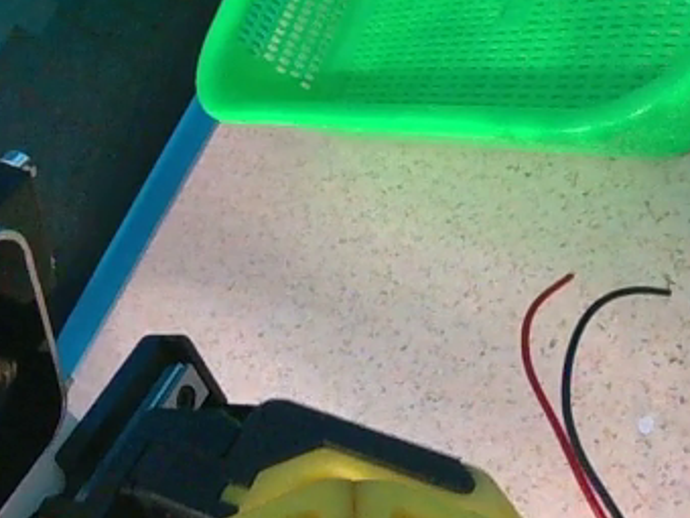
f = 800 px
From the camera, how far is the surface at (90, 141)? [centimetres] 71.6 centimetres
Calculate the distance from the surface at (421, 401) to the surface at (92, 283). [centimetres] 41.3 centimetres
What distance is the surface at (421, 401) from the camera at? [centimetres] 45.0 centimetres
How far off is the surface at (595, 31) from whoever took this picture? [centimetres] 46.0 centimetres
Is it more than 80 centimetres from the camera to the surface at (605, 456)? no
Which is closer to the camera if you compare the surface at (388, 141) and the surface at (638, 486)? the surface at (638, 486)
